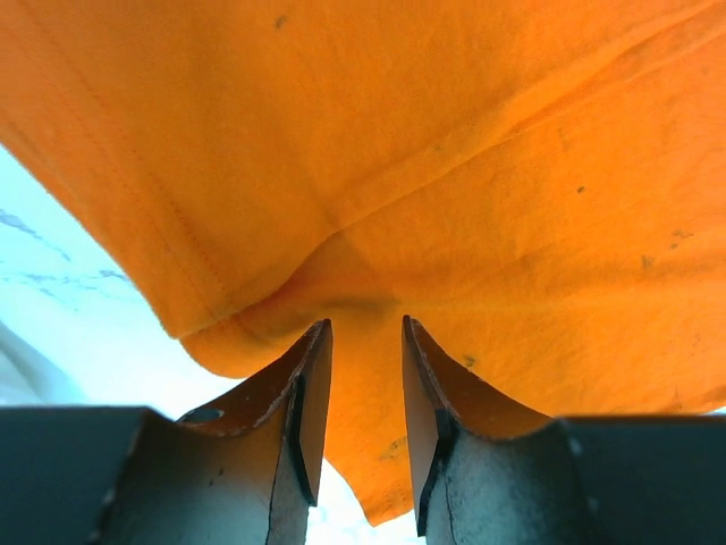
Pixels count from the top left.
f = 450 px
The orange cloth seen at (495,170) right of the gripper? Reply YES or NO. YES.
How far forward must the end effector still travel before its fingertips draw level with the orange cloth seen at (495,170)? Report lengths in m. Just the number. 0.03
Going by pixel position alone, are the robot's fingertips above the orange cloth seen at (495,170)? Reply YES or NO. NO.
